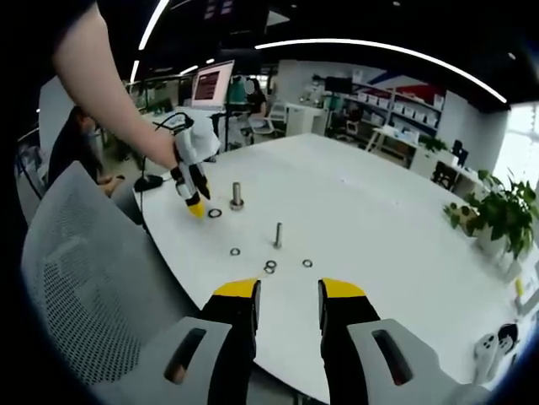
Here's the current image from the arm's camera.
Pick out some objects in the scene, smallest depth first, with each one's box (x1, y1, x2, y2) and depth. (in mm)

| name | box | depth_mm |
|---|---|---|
| metal ring washer | [264, 260, 277, 274] | 307 |
| metal bolt | [274, 223, 282, 249] | 340 |
| metal ring washer | [208, 208, 222, 219] | 412 |
| metal bolt | [230, 182, 244, 211] | 423 |
| white office chair | [248, 117, 275, 135] | 2440 |
| black monitor | [325, 77, 353, 94] | 3281 |
| white office chair | [346, 121, 359, 136] | 4166 |

